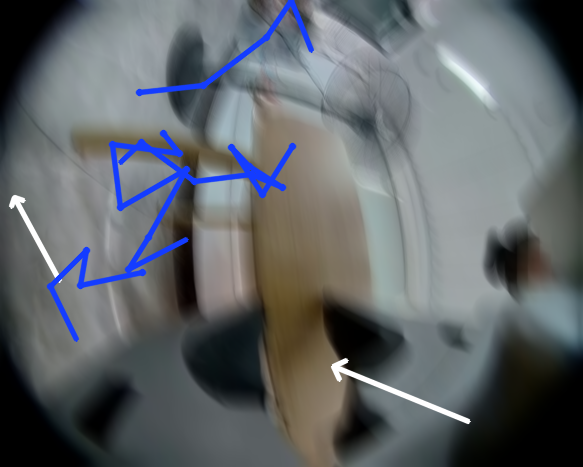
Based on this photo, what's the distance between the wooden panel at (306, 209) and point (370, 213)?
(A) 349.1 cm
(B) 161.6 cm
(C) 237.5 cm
(B)
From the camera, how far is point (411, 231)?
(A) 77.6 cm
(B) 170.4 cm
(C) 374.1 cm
(B)
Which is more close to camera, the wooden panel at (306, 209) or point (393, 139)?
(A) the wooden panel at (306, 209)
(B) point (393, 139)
(A)
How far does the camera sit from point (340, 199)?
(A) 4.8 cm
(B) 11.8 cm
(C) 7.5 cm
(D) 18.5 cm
(B)
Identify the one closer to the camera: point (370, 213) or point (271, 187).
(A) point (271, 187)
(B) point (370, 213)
(A)
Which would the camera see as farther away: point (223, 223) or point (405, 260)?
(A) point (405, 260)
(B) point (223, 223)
(A)
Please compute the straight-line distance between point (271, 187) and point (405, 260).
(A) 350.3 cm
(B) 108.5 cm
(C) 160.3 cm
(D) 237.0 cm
(D)
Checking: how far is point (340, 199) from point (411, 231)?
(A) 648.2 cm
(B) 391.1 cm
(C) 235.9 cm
(C)
